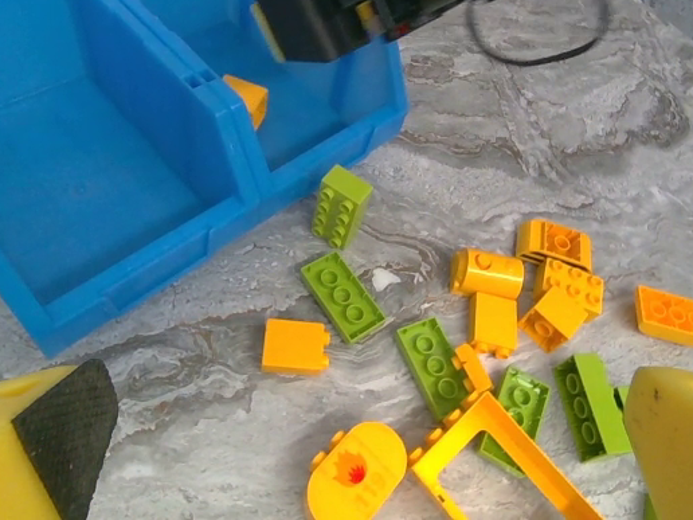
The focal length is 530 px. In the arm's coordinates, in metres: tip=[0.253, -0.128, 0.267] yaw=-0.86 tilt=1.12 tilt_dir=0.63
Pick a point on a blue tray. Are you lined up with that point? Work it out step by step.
Blue tray: at (96, 160)
Going straight down, the gripper lands: below the picture
Gap right in the picture ≈ -0.168 m
Gap up in the picture ≈ 0.243 m
Picture right, in the arm's axes = (cos(yaw), sin(yaw)) = (cos(-0.86), sin(-0.86)) = (0.652, -0.758)
Picture up, in the arm's axes = (-sin(yaw), cos(yaw)) = (0.758, 0.652)
Move = gap right × picture right + gap up × picture up = -0.168 × (0.652, -0.758) + 0.243 × (0.758, 0.652) = (0.075, 0.286) m
New position = tip + move = (0.253, -0.128) + (0.075, 0.286) = (0.328, 0.158) m
Length of the move = √(0.075² + 0.286²) = 0.296 m
Lined up (within 0.02 m)? 0.296 ≥ 0.02, so no
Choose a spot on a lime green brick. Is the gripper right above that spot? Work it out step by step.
Lime green brick: at (594, 415)
Going straight down, the gripper lands: below the picture
Gap right in the picture ≈ 0.192 m
Gap up in the picture ≈ 0.070 m
Picture right, in the arm's axes = (cos(yaw), sin(yaw)) = (cos(-0.86), sin(-0.86)) = (0.652, -0.758)
Picture up, in the arm's axes = (-sin(yaw), cos(yaw)) = (0.758, 0.652)
Move = gap right × picture right + gap up × picture up = 0.192 × (0.652, -0.758) + 0.070 × (0.758, 0.652) = (0.178, -0.100) m
New position = tip + move = (0.253, -0.128) + (0.178, -0.100) = (0.431, -0.228) m
Length of the move = √(0.178² + (-0.100)²) = 0.204 m
Lined up (within 0.02 m)? 0.204 ≥ 0.02, so no
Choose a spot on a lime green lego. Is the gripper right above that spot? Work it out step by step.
Lime green lego: at (343, 196)
Going straight down, the gripper lands: below the picture
Gap right in the picture ≈ 0.020 m
Gap up in the picture ≈ 0.194 m
Picture right, in the arm's axes = (cos(yaw), sin(yaw)) = (cos(-0.86), sin(-0.86)) = (0.652, -0.758)
Picture up, in the arm's axes = (-sin(yaw), cos(yaw)) = (0.758, 0.652)
Move = gap right × picture right + gap up × picture up = 0.020 × (0.652, -0.758) + 0.194 × (0.758, 0.652) = (0.160, 0.111) m
New position = tip + move = (0.253, -0.128) + (0.160, 0.111) = (0.413, -0.017) m
Length of the move = √(0.160² + 0.111²) = 0.195 m
Lined up (within 0.02 m)? 0.195 ≥ 0.02, so no
